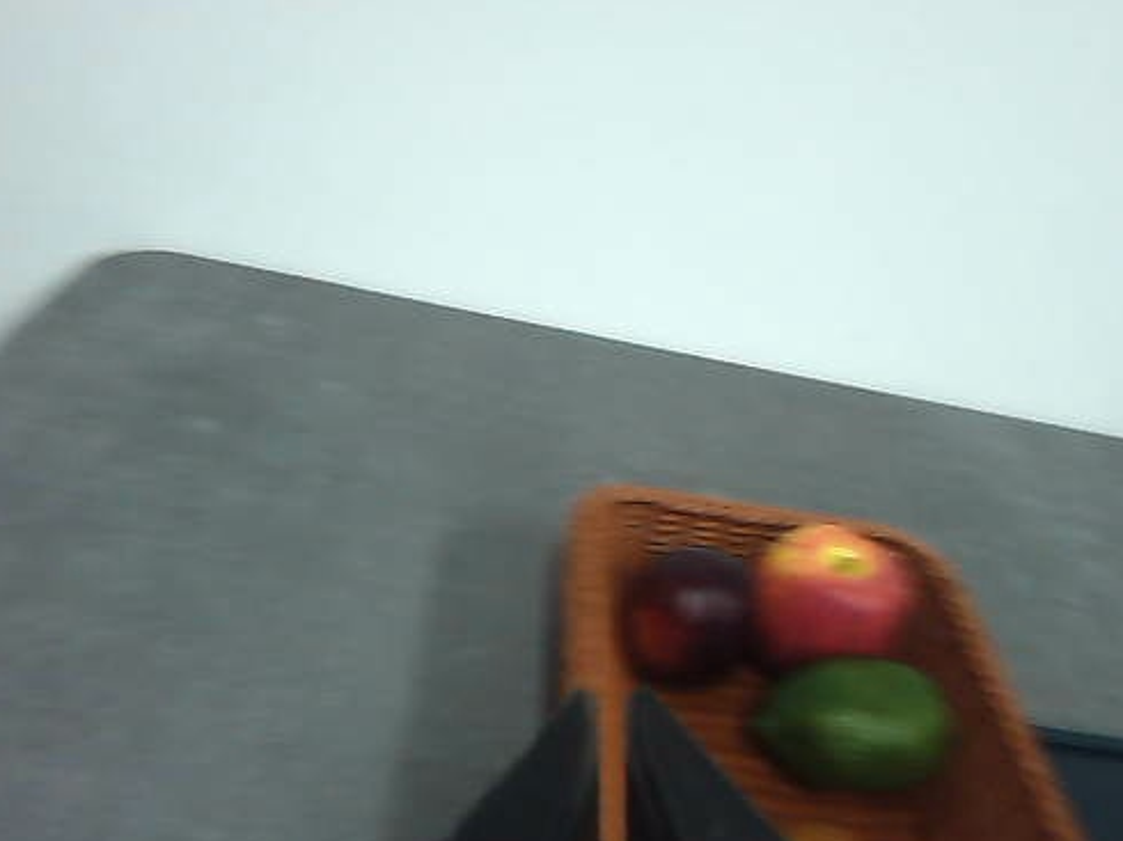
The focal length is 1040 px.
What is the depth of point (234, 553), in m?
0.501
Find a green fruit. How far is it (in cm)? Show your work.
Position in the image: (862, 722)
Endpoints: (752, 722), (952, 722)
Size in pixels = 952 − 752 = 200 px
Physical size ≈ 8.2 cm
Depth = focal length × physical size ÷ size in pixels = 1040 × 8.2 ÷ 200 = 42.6 cm
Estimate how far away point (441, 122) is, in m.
0.693
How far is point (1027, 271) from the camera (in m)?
0.777
